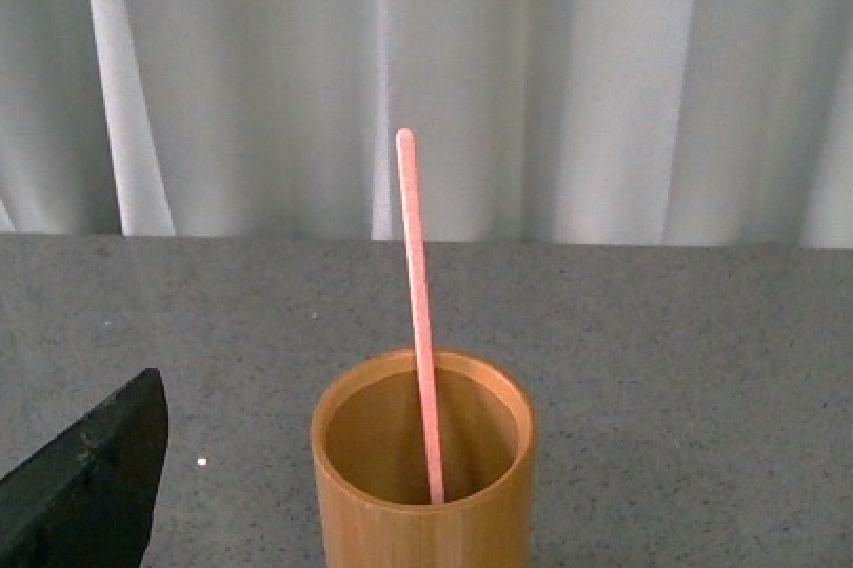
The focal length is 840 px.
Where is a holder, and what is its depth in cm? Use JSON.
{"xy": [422, 554], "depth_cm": 28.3}
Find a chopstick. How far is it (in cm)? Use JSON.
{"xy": [420, 301], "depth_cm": 33.1}
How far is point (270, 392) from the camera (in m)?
0.514
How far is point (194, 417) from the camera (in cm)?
49.5
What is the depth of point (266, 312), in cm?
58.4
